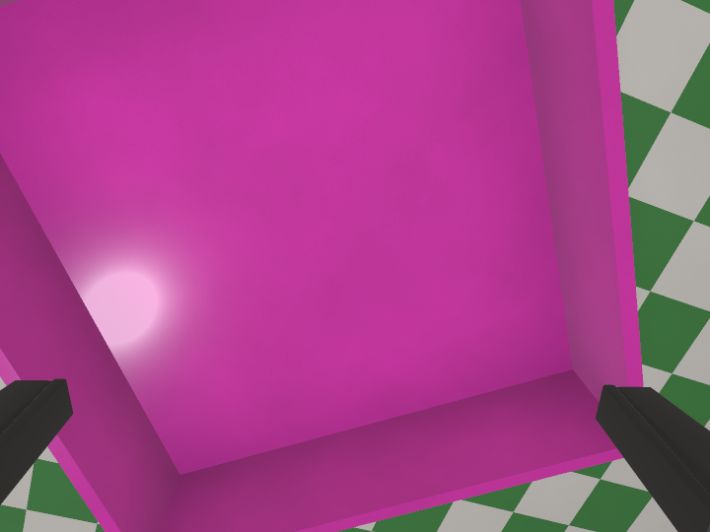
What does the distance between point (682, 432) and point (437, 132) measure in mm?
143

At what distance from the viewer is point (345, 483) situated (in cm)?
21.6

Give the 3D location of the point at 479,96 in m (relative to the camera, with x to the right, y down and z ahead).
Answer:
(0.048, -0.065, 0.191)

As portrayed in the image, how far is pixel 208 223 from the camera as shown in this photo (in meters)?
0.204

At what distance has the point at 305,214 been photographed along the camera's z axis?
205 mm

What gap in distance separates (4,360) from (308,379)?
11.9cm

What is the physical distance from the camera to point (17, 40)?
0.176m

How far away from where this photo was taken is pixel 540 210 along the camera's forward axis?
21.0cm

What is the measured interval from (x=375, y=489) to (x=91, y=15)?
210mm

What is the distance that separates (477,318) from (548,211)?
0.185 feet

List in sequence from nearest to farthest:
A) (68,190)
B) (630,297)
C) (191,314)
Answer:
(630,297), (68,190), (191,314)

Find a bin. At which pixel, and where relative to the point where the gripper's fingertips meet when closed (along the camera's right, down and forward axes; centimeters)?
[315, 250], offset (-1.4, -3.1, 12.0)

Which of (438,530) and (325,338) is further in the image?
(438,530)

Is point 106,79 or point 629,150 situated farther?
point 629,150

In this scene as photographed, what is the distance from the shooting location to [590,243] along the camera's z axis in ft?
0.589

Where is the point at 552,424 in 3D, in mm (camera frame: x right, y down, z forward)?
(85, 68, 214)

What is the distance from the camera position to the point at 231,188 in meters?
0.199

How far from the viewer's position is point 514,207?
8.21 inches
